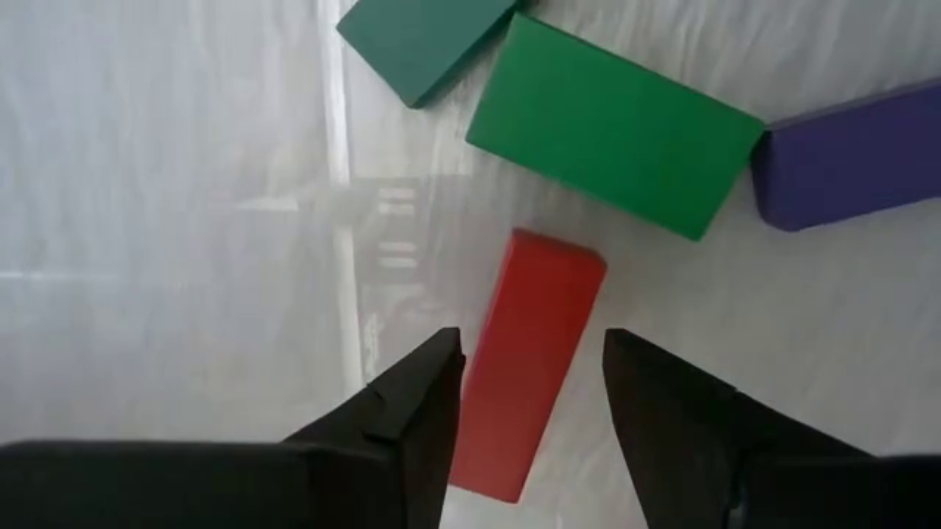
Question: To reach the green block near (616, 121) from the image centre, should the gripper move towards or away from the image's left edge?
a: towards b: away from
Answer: b

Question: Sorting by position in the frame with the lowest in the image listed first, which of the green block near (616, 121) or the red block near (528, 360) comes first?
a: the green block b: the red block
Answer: b

